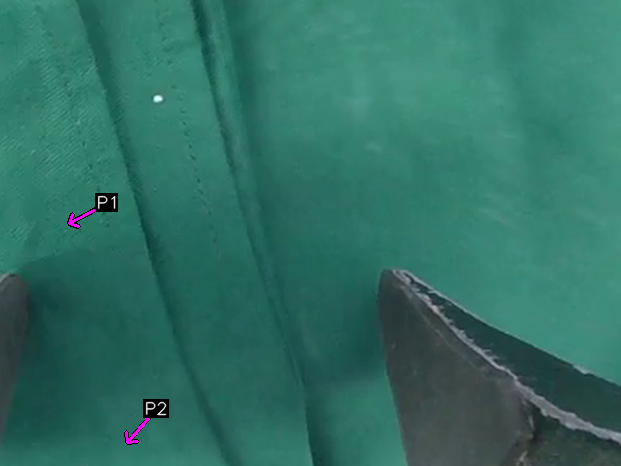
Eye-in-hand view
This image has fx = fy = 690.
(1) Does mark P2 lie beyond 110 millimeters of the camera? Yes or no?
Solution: yes
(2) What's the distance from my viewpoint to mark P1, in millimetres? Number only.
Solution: 146
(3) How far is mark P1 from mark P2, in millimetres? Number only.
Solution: 55
